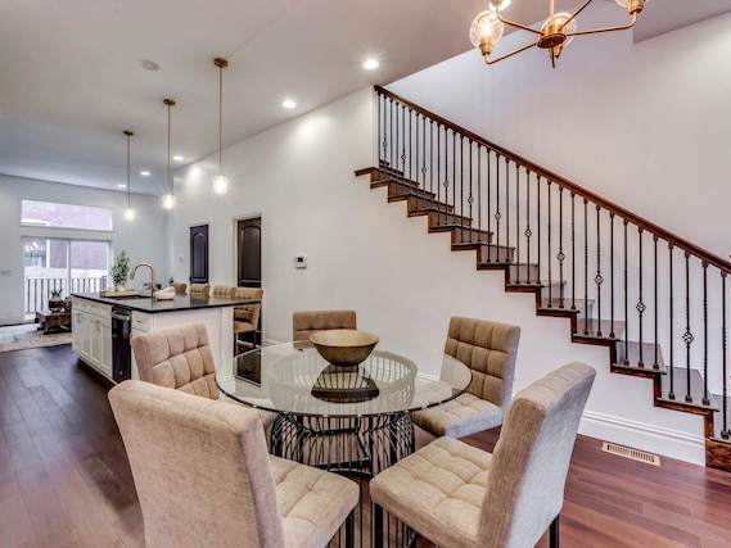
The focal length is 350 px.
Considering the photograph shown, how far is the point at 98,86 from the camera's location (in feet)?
12.8

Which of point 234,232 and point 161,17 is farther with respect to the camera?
point 234,232

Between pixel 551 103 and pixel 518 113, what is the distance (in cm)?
33

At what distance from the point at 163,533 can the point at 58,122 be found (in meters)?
6.15

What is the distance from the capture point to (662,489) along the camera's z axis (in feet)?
7.12

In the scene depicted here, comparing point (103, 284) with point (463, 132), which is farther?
point (103, 284)

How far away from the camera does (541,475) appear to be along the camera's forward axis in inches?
45.6

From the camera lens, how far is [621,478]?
2283mm

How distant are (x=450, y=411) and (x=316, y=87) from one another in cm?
375

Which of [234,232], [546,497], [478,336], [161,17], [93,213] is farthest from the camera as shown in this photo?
[93,213]

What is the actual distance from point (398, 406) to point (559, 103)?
147 inches

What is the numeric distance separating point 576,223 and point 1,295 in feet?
34.6

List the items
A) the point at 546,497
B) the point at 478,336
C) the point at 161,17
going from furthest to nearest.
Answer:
the point at 161,17, the point at 478,336, the point at 546,497

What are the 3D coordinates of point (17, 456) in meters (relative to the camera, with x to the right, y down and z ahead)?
(-2.39, 1.25, 2.30)

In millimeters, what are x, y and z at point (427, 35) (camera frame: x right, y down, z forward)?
(545, -2141, 3195)

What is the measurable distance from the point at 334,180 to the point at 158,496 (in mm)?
3924

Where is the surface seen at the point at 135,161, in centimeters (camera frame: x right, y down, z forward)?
(-452, -222, 670)

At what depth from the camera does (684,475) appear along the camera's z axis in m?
2.31

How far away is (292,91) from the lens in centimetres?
417

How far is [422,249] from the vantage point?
12.2 feet

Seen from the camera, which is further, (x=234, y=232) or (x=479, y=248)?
(x=234, y=232)

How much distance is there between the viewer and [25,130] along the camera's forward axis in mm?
5048

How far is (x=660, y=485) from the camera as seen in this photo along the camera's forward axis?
2209mm
